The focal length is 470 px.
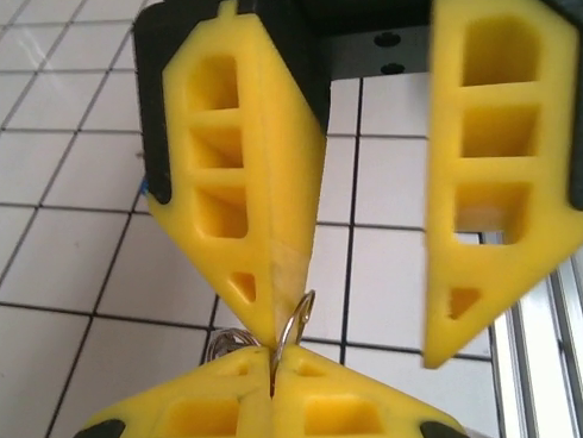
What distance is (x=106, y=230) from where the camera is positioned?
0.42m

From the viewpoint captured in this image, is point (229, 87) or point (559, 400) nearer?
point (229, 87)

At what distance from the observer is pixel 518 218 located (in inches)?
3.10

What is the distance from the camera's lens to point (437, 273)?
78 millimetres

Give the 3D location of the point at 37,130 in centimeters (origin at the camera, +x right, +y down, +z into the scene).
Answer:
(-28.4, -9.9, 50.3)

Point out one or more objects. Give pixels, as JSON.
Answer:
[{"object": "thin metal ring", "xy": [295, 321]}]

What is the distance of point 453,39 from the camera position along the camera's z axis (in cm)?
7.2

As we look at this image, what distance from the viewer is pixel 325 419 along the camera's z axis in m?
0.07

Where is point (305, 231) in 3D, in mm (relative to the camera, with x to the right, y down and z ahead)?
(3, 3, 109)

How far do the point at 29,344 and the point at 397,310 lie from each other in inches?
11.38

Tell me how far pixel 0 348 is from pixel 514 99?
1.364 ft

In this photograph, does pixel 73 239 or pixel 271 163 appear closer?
pixel 271 163

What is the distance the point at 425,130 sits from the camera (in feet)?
1.46

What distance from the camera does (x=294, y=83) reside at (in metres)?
0.10

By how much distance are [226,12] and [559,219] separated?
0.212 ft

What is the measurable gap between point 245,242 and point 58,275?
36.8cm

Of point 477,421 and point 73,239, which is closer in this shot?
point 477,421

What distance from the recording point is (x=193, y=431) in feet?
0.24
